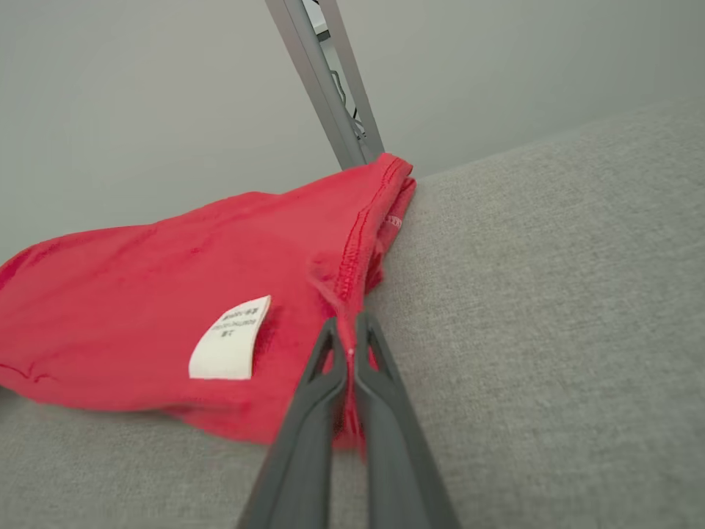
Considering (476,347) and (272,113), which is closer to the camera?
(476,347)

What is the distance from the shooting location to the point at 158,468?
0.508ft

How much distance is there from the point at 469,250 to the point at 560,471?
109 millimetres

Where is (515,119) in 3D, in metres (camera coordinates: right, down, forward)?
(0.217, -0.194, 0.503)

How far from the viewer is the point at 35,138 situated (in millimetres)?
545

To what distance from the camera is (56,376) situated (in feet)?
0.58

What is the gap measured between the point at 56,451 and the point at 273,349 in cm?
15.8

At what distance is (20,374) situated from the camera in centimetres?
18.7

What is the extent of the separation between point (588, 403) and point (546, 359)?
20 mm

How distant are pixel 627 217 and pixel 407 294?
105 mm

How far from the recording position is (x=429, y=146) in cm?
53.7

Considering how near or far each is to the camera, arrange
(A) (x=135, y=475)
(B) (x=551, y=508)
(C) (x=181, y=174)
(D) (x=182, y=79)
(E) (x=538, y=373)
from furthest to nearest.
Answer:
(C) (x=181, y=174)
(D) (x=182, y=79)
(A) (x=135, y=475)
(E) (x=538, y=373)
(B) (x=551, y=508)

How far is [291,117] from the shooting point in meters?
0.51

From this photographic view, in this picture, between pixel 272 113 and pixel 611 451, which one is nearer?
pixel 611 451

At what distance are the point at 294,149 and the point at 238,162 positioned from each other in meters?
0.09

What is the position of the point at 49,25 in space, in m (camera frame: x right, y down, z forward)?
(-0.375, -0.297, 0.444)

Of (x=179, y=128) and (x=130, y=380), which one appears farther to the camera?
(x=179, y=128)

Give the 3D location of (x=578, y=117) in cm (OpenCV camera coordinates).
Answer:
(29.7, -19.4, 49.3)

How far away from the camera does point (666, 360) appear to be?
115mm

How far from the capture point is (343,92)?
49.0 cm

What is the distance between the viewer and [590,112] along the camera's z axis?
0.49m

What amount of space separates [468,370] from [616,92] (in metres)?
0.51

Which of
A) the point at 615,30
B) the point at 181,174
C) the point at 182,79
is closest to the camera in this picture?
the point at 615,30
